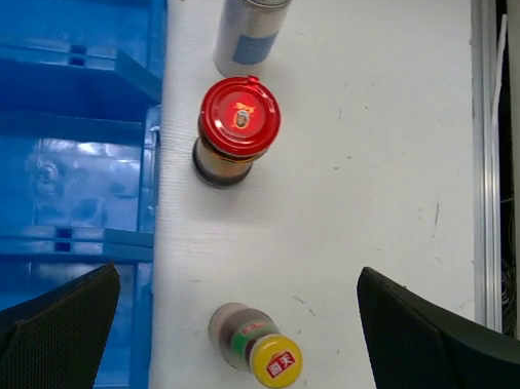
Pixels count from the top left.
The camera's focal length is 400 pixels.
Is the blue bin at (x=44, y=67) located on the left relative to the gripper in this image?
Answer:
yes
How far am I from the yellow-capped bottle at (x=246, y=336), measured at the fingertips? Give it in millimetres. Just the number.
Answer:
156
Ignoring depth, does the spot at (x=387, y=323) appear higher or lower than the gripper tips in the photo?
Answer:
lower
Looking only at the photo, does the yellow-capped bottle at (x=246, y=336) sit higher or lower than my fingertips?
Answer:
lower
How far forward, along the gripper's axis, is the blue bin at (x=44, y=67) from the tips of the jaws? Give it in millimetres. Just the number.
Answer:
227
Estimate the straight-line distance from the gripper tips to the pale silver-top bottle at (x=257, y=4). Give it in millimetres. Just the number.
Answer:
277
